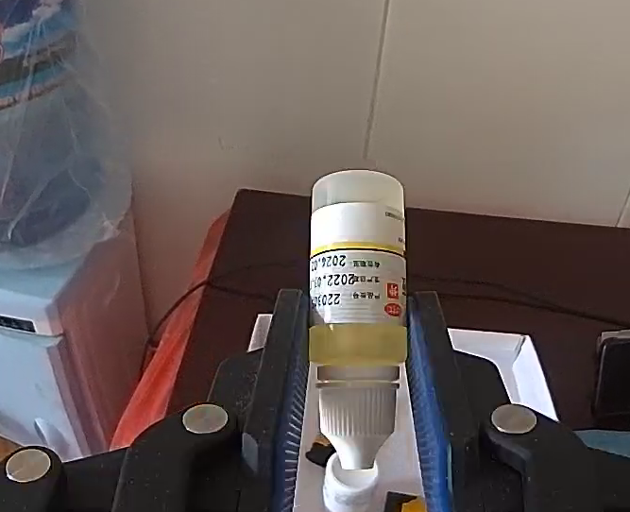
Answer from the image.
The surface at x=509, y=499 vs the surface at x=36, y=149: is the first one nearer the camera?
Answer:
yes
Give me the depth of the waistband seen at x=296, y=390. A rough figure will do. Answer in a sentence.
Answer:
I can't see the waistband here.
